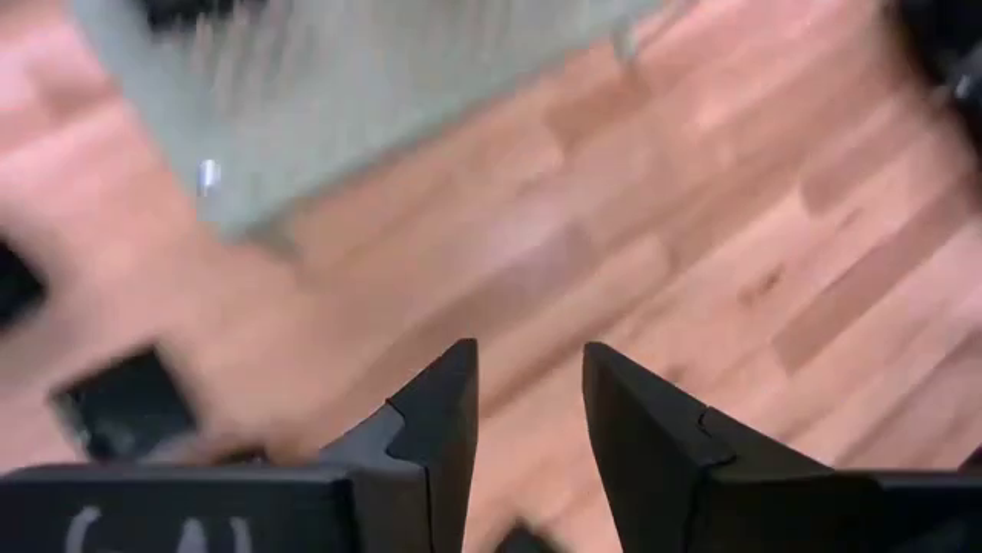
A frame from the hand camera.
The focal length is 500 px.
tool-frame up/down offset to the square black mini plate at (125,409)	116 mm down
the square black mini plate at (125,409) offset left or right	230 mm left
